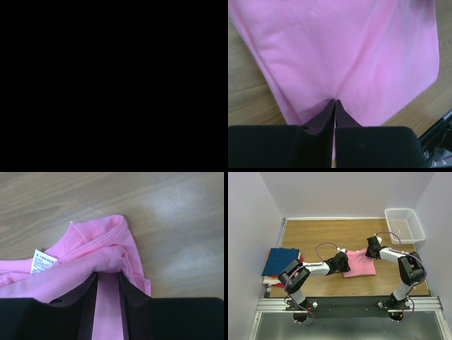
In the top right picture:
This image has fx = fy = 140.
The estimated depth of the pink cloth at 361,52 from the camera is 16.2 cm.
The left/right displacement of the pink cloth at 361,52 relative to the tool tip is 3.0 cm to the right.
